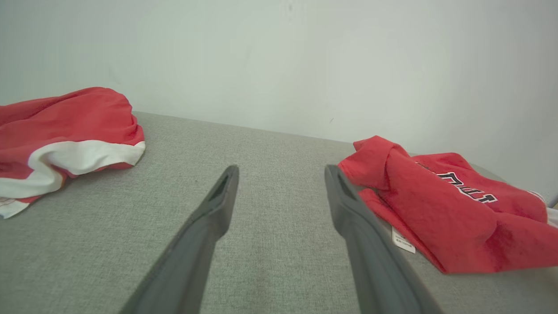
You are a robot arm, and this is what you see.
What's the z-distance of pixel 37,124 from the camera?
24.1 cm.

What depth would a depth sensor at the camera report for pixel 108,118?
27.1 cm.

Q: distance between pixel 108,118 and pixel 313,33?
43.9 cm.

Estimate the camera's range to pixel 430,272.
20.8 cm.

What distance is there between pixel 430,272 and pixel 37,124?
46.3 cm.

